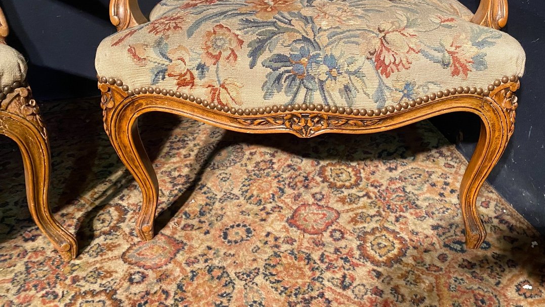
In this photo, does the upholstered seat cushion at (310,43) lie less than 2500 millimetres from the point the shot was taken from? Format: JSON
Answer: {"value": true}
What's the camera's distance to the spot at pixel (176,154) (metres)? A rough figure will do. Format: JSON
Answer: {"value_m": 1.57}
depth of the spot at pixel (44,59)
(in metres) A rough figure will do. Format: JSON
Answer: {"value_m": 1.77}
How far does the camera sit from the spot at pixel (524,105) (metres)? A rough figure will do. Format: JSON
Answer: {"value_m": 1.34}
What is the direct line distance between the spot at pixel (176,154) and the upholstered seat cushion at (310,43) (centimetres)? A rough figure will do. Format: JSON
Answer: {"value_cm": 60}
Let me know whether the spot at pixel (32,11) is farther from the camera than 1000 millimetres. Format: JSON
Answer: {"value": true}
